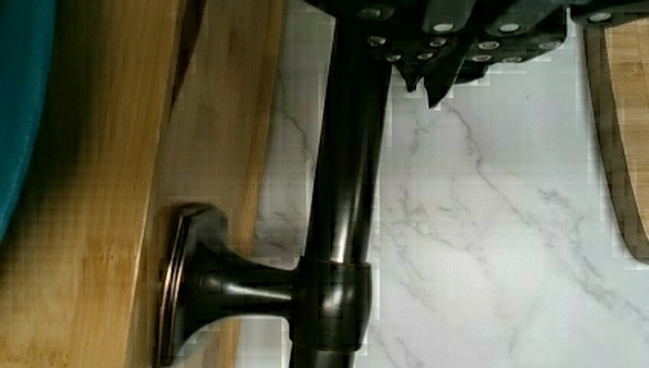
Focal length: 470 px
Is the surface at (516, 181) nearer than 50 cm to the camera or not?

Yes.

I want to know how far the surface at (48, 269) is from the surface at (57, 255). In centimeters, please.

0.4

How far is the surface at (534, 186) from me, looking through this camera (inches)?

9.4

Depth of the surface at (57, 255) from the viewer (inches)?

4.5

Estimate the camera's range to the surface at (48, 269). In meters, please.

0.114

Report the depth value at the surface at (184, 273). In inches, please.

5.2

